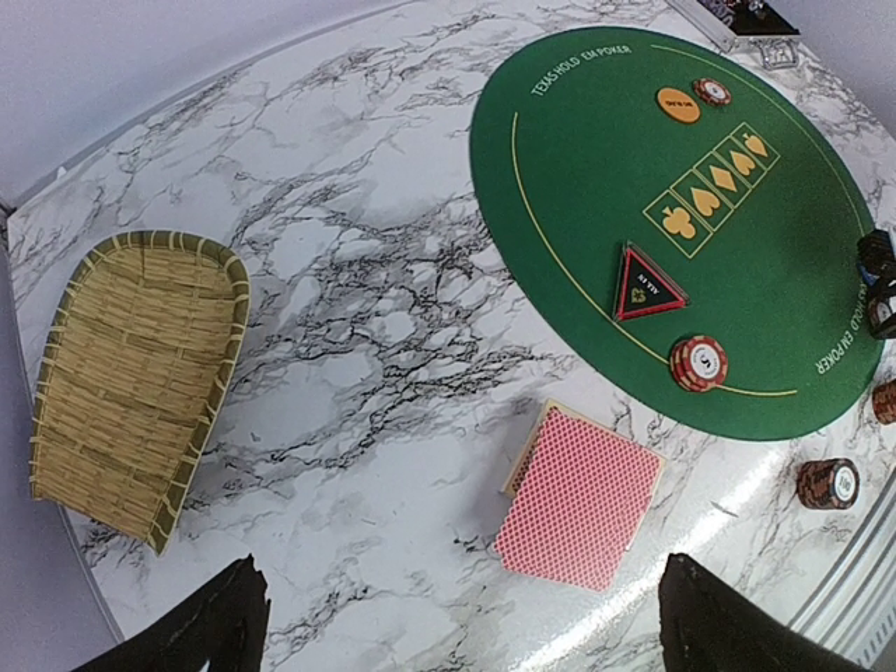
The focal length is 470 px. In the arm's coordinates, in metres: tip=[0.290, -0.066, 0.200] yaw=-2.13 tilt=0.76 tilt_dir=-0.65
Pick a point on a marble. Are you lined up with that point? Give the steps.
Marble: at (378, 280)
Spot straight below the gripper: (436, 533)
Error right in the picture ≈ -0.040 m
Error up in the picture ≈ 0.170 m
Picture right, in the arm's axes = (cos(yaw), sin(yaw)) = (cos(-2.13), sin(-2.13)) = (-0.531, -0.848)
Picture up, in the arm's axes = (-sin(yaw), cos(yaw)) = (0.848, -0.531)
Move = error right × picture right + error up × picture up = -0.040 × (-0.531, -0.848) + 0.170 × (0.848, -0.531) = (0.165, -0.056) m
Goal = tip + move = (0.290, -0.066) + (0.165, -0.056) = (0.455, -0.122) m
Length of the move = √(0.165² + (-0.056)²) = 0.174 m
Lined up (within 0.02 m)? 0.174 ≥ 0.02, so no
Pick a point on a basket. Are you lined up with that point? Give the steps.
Basket: at (133, 378)
Spot straight below the gripper: (436, 533)
Error right in the picture ≈ -0.218 m
Error up in the picture ≈ 0.092 m
Picture right, in the arm's axes = (cos(yaw), sin(yaw)) = (cos(-2.13), sin(-2.13)) = (-0.531, -0.848)
Picture up, in the arm's axes = (-sin(yaw), cos(yaw)) = (0.848, -0.531)
Move = error right × picture right + error up × picture up = -0.218 × (-0.531, -0.848) + 0.092 × (0.848, -0.531) = (0.194, 0.136) m
Goal = tip + move = (0.290, -0.066) + (0.194, 0.136) = (0.484, 0.070) m
Length of the move = √(0.194² + 0.136²) = 0.237 m
Lined up (within 0.02 m)? 0.237 ≥ 0.02, so no
